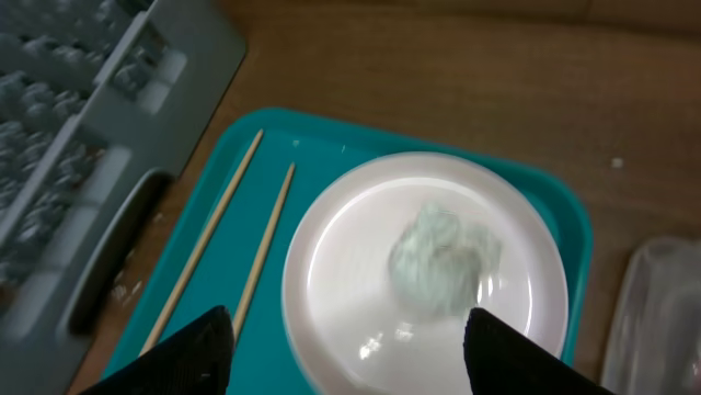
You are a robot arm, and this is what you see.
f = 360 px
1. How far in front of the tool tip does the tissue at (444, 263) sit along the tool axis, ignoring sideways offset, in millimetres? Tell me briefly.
Approx. 137 millimetres.
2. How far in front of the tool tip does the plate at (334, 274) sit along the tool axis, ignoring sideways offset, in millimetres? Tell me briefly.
Approx. 144 millimetres.
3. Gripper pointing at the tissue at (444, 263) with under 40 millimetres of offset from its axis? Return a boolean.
False
